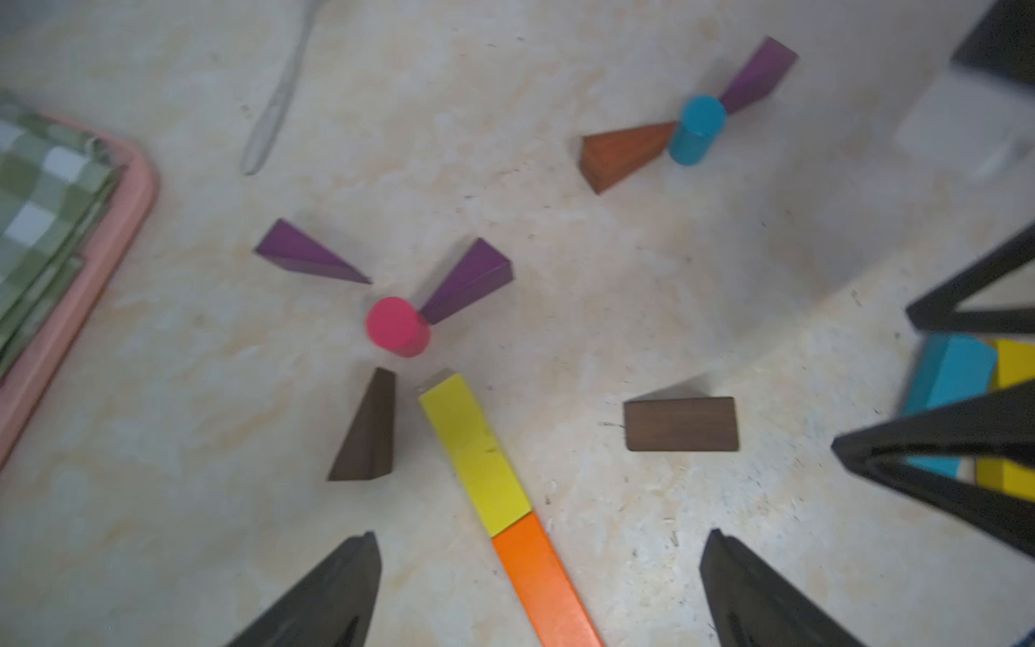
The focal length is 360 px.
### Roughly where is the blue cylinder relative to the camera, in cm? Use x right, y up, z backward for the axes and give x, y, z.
(11.1, 13.4, -23.2)

